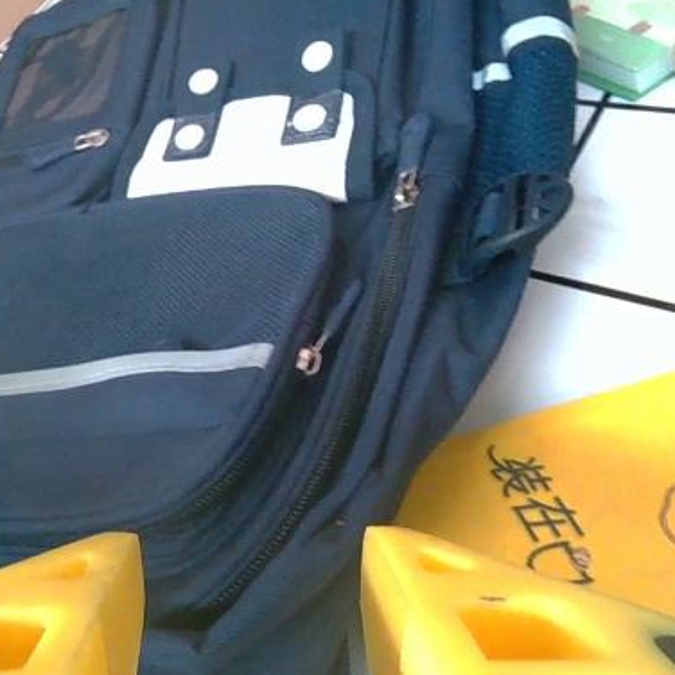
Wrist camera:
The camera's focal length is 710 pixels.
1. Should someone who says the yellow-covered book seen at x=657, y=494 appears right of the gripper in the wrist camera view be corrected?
no
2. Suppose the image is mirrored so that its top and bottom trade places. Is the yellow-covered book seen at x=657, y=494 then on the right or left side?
right
